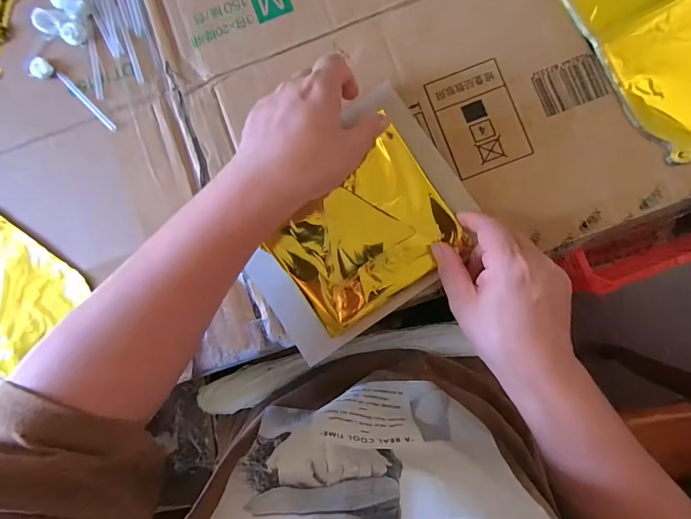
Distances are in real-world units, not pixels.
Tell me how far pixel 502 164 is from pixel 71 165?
0.382 meters

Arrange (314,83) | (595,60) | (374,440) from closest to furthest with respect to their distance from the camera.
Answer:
(314,83) → (374,440) → (595,60)

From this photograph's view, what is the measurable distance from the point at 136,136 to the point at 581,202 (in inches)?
15.39

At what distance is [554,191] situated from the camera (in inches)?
12.63

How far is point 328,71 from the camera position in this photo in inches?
9.93

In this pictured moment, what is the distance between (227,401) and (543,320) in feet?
1.336

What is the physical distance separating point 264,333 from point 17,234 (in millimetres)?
236

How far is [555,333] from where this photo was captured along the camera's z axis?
0.821 ft

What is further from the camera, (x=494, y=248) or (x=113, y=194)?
(x=113, y=194)

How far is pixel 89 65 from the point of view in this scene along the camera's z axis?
355 mm

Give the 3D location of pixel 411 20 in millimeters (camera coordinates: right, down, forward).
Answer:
(57, -208, 331)

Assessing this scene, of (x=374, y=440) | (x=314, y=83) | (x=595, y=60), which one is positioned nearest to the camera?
(x=314, y=83)

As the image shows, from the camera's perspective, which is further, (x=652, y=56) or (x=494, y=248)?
(x=652, y=56)

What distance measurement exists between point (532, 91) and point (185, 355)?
34.5cm

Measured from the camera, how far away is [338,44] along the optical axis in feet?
1.107

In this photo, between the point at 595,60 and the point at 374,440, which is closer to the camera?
the point at 374,440

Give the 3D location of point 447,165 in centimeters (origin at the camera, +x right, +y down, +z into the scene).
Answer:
(8.7, -8.0, 32.4)

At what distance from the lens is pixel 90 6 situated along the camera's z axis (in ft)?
1.170

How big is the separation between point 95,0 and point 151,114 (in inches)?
5.05

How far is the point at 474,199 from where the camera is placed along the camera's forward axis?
1.055 feet

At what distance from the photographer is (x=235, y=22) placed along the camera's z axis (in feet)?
1.142

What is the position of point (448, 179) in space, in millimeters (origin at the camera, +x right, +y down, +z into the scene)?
(88, -68, 323)

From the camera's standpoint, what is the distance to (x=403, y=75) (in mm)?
330
